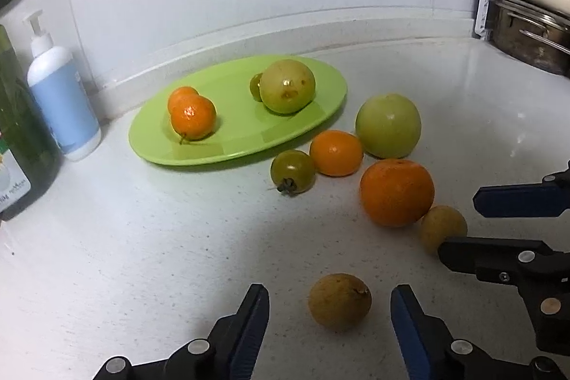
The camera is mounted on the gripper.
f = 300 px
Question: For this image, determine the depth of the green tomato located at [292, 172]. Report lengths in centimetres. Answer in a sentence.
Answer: In camera coordinates, the green tomato located at [292, 172] has a depth of 17.9 centimetres.

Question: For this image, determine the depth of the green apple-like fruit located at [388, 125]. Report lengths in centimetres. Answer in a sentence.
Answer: In camera coordinates, the green apple-like fruit located at [388, 125] has a depth of 19.3 centimetres.

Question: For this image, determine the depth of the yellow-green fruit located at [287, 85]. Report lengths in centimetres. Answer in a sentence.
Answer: In camera coordinates, the yellow-green fruit located at [287, 85] has a depth of 22.3 centimetres.

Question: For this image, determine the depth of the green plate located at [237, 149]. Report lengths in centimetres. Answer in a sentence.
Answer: In camera coordinates, the green plate located at [237, 149] has a depth of 20.2 centimetres.

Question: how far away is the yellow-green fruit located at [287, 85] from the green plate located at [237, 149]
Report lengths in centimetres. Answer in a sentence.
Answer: The segment joining the green plate located at [237, 149] and the yellow-green fruit located at [287, 85] has a length of 7.0 centimetres.

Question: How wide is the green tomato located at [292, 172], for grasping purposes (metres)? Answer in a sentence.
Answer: The physical width of the green tomato located at [292, 172] comes out to 0.029 metres.

